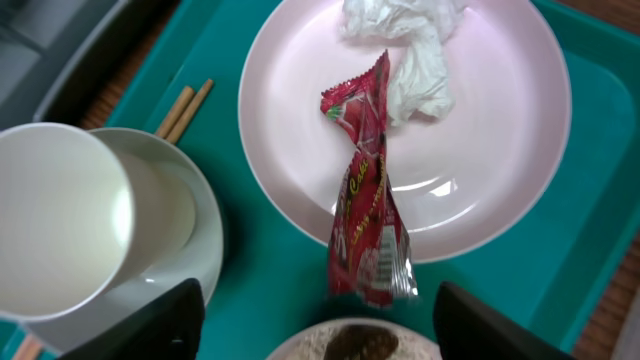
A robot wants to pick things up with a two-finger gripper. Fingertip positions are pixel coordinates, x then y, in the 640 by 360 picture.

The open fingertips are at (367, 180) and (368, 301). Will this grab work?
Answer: No

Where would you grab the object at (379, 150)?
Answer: [[325, 175], [407, 167]]

